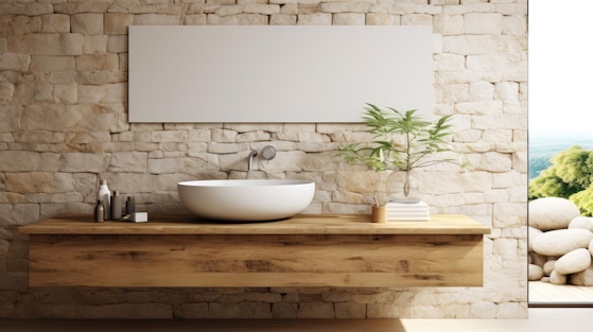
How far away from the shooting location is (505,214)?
12.9ft

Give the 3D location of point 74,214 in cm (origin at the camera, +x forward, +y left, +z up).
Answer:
(395, 134, -29)

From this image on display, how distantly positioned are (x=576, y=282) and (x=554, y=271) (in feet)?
0.53

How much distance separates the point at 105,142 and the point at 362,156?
155 cm

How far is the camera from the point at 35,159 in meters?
3.95

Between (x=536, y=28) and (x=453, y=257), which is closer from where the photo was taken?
(x=453, y=257)

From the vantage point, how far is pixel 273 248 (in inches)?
130

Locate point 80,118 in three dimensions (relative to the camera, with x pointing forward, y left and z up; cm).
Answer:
(394, 130, 29)

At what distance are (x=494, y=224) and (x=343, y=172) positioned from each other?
38.3 inches

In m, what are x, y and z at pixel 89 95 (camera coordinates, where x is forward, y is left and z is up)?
(3.93, 1.25, 0.42)

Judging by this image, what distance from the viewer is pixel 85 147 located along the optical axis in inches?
155

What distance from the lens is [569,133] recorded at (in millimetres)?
4185

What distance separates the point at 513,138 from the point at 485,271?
0.83 m

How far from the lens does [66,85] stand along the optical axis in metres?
3.93

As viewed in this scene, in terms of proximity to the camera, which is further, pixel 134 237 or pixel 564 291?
pixel 564 291

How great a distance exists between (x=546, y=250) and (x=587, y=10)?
1.63m

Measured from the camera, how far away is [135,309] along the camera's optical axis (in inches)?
157

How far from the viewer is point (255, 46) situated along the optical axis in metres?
3.89

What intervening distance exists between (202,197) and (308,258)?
2.06 ft

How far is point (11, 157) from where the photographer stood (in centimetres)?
394

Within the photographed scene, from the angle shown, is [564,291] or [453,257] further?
[564,291]
